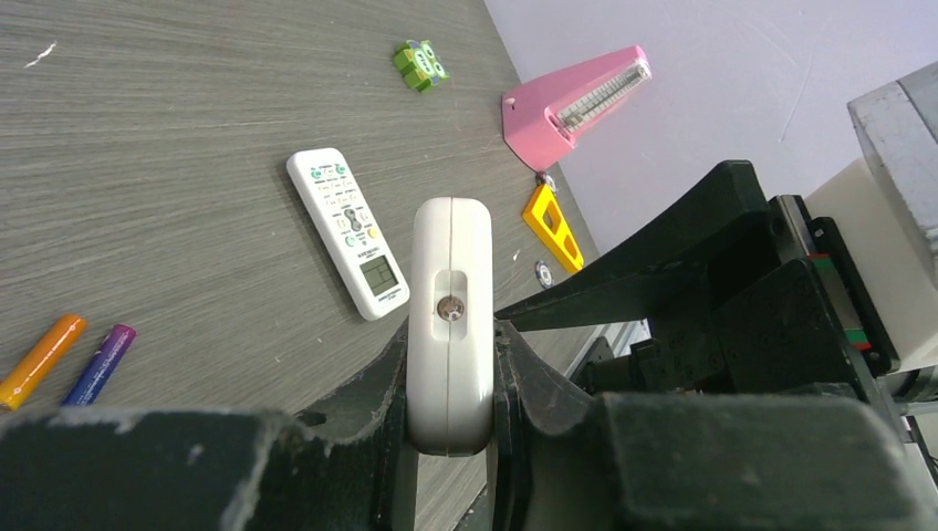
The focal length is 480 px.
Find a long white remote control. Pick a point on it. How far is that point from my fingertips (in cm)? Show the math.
Where the fingertips would meet: pixel (458, 325), depth ≈ 14.9 cm
Long white remote control: pixel (318, 166), depth ≈ 34.6 cm
Ahead = object depth − fingertip depth = 34.6 − 14.9 = 19.7 cm
Right of the fingertips ≈ -10.7 cm
Down from the fingertips ≈ -9.1 cm
Straight-line distance = √(ahead² + right² + down²) = √(19.7² + (-10.7)² + (-9.1)²) = 24.2 cm
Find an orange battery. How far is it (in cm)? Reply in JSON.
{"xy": [47, 353], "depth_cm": 20.1}
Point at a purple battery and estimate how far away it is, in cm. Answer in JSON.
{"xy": [118, 340], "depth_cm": 22.3}
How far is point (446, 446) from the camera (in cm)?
9.4
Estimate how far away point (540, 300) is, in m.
0.20
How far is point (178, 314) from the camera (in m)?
0.26
